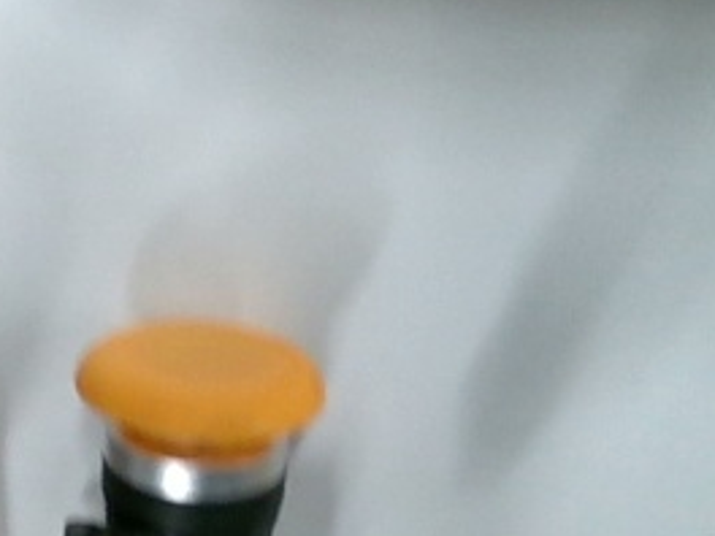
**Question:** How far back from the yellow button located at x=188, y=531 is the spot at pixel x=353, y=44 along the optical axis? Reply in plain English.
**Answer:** 3.4 centimetres, approximately.

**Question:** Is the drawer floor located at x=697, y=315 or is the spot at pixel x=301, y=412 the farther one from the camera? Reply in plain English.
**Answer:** The drawer floor located at x=697, y=315 is more distant.

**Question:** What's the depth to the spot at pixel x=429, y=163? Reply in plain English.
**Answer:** Its depth is about 20.8 centimetres.

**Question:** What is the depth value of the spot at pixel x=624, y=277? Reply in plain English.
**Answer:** 23.1 centimetres or so.

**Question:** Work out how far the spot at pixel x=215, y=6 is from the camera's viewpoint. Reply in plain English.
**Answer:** It's about 18.7 centimetres away.

